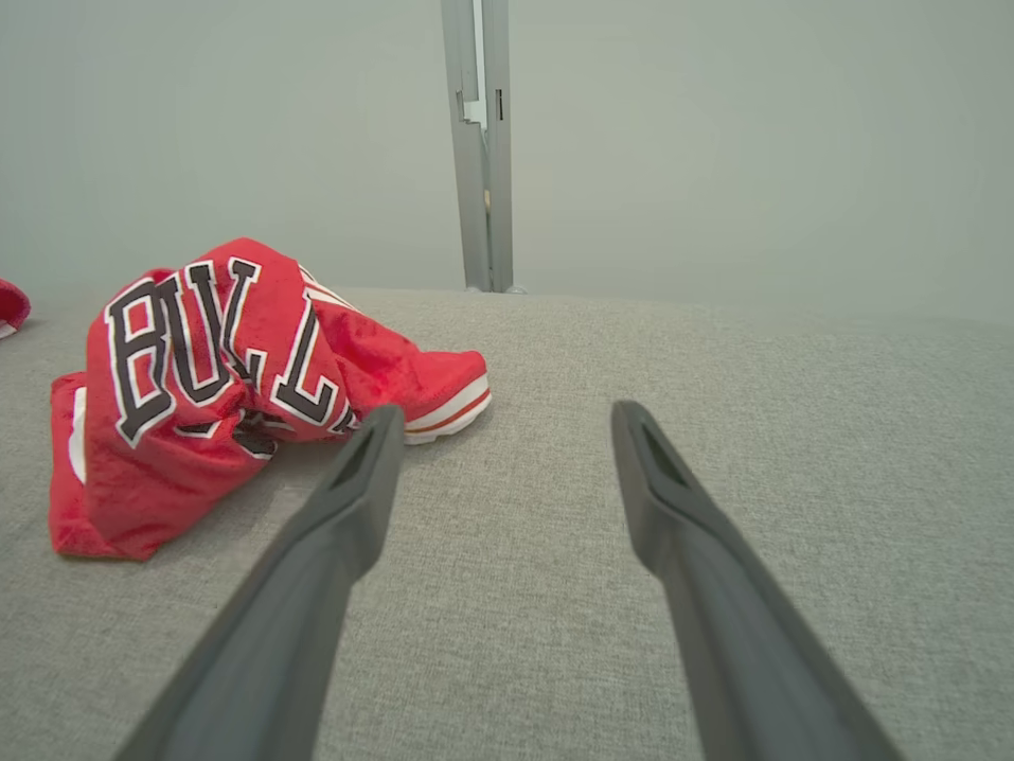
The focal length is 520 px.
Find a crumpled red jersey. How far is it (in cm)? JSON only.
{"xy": [129, 487], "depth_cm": 20.8}
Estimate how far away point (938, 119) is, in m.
0.569
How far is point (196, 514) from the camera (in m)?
0.228
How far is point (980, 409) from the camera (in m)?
0.297
